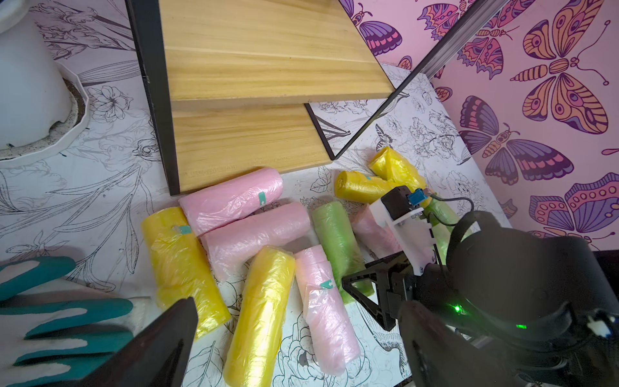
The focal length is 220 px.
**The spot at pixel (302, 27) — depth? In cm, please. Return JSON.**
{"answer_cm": 27.6}

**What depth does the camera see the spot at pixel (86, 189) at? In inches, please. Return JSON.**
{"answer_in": 10.6}

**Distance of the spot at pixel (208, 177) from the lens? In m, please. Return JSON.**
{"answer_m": 0.323}

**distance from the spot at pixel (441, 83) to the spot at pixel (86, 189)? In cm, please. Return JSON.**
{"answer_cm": 103.6}

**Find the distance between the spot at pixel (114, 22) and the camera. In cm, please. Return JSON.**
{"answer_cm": 38.3}

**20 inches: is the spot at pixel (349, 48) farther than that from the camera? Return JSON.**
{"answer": false}

